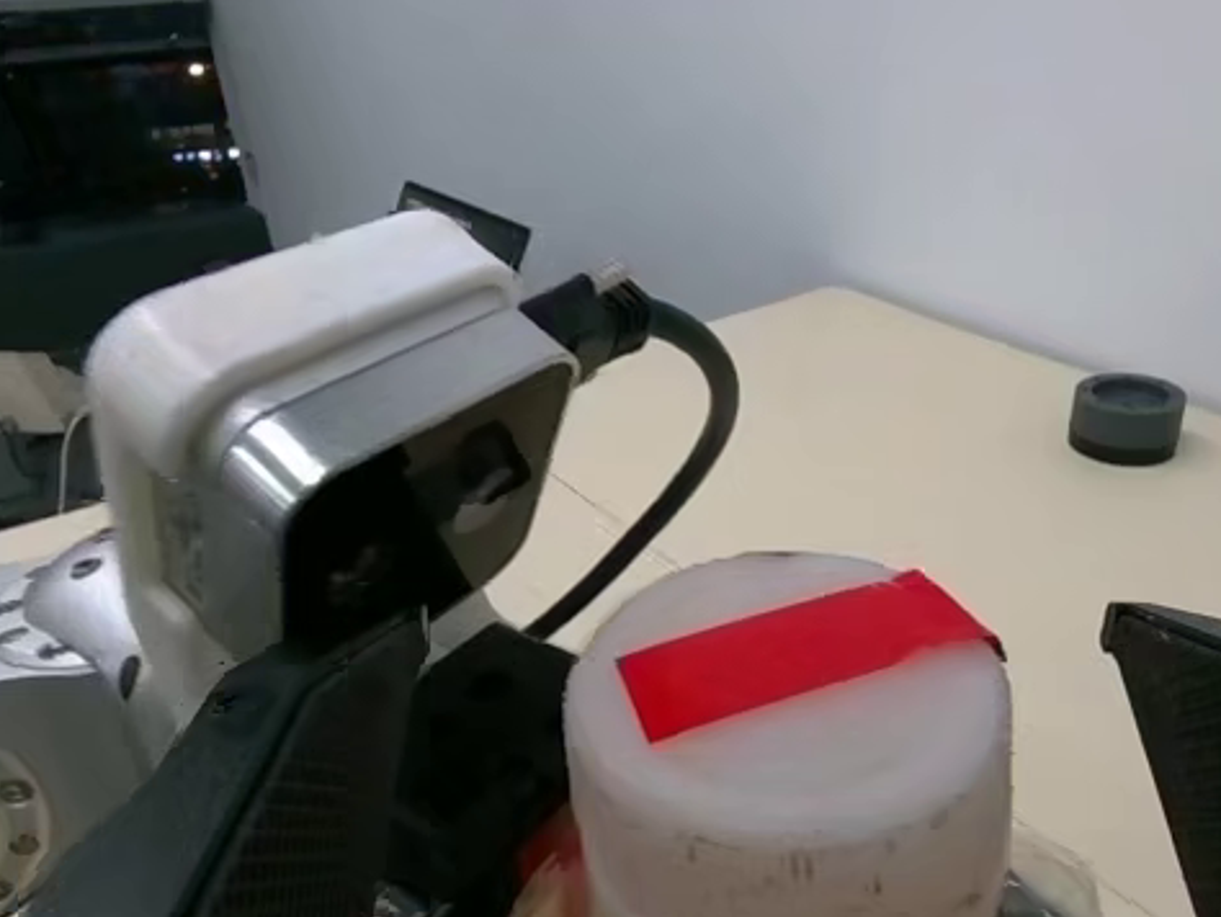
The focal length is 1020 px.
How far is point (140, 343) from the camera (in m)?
0.10
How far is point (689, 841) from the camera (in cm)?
7.9
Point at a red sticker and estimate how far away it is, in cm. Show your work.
Pixel: (794, 645)
Edge pixels: (627, 697), (964, 608)
Apparent span = sqrt((964 - 627)^2 + (697 - 608)^2) = 349 px
Physical span ≈ 3.3 cm
Distance = focal length * physical span / apparent span = 1020 * 3.3 / 349 = 9.6 cm
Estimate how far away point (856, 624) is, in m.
0.09
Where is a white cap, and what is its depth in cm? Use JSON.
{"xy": [784, 758], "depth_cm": 8.1}
